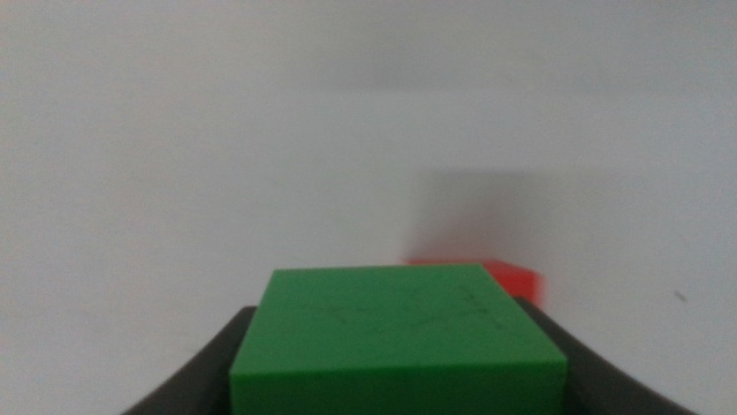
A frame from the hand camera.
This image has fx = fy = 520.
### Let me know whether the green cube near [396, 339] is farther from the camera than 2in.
Yes.

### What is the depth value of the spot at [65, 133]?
About 24.3cm from the camera.

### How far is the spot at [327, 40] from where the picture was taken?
About 25.2cm.

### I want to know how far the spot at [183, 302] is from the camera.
Its depth is about 24.9cm.

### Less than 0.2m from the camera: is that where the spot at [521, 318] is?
Yes.

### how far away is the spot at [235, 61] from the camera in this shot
24.9cm, roughly.

